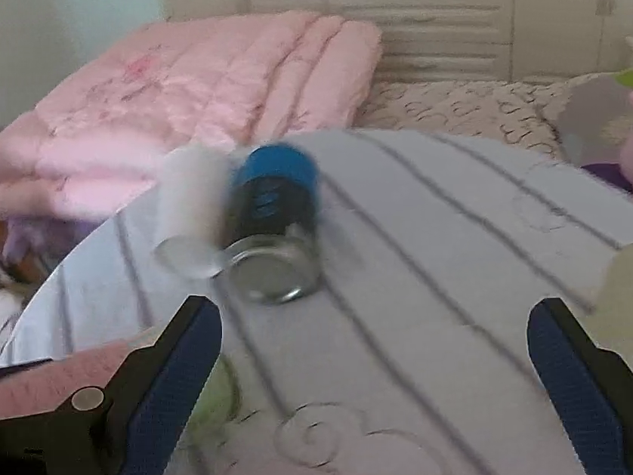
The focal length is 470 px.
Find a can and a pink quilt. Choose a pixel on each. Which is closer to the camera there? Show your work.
Can: at (269, 242), depth: about 27.7 cm
Pink quilt: at (223, 81), depth: about 105.9 cm
Depths: 27.7 < 105.9
Closer: can
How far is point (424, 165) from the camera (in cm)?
42.1
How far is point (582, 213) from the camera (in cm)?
35.0
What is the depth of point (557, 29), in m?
1.76
